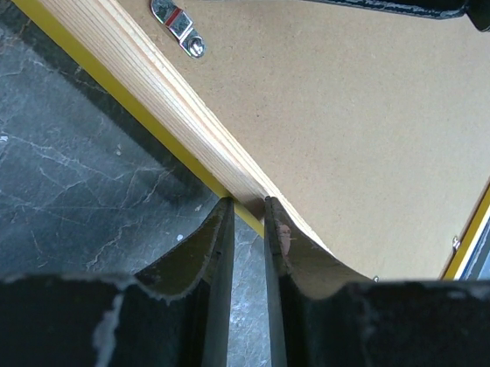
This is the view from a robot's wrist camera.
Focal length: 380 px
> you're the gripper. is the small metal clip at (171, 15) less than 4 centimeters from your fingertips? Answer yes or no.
no
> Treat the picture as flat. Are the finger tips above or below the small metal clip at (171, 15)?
below
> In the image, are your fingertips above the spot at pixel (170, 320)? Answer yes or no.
yes
